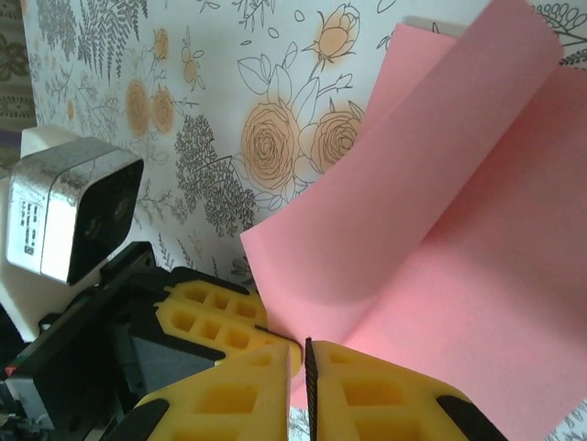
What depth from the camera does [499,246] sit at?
10.2 cm

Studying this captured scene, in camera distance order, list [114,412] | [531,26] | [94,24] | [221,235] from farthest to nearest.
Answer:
[94,24]
[221,235]
[114,412]
[531,26]

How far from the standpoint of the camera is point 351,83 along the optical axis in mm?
128

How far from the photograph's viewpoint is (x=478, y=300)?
4.26 inches

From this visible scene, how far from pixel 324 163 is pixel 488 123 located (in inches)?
2.48

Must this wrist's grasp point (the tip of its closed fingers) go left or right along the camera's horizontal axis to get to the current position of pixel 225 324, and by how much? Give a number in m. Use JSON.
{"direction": "left", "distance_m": 0.031}

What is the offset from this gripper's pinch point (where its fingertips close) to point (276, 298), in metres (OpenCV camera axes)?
(-0.009, -0.005, 0.050)

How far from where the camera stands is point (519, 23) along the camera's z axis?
0.087 meters

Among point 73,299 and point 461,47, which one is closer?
point 461,47

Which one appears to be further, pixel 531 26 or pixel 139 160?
pixel 139 160

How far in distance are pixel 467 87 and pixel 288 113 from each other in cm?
7.8

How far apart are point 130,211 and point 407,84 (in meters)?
0.117

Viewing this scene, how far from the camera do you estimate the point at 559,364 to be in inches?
3.76

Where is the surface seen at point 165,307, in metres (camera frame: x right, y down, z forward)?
(-0.055, 0.037, 0.151)

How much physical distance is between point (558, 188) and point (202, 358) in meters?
0.125

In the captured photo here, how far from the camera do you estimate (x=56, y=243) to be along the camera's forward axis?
0.116 meters

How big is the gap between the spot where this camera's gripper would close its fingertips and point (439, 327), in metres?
0.053

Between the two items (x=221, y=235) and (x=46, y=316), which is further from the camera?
(x=221, y=235)

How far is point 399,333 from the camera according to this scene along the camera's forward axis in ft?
0.427

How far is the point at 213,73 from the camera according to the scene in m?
0.186

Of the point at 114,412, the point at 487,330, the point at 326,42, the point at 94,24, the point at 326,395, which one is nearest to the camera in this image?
the point at 326,395

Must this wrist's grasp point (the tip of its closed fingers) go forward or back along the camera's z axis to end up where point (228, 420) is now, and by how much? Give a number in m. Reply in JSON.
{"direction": "back", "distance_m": 0.036}

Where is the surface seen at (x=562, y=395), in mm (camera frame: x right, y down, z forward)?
(72, 47, 96)

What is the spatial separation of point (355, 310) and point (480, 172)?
66mm

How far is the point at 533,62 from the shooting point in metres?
0.087

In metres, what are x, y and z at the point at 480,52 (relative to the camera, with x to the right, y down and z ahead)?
(0.047, -0.042, 0.090)

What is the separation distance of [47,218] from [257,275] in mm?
74
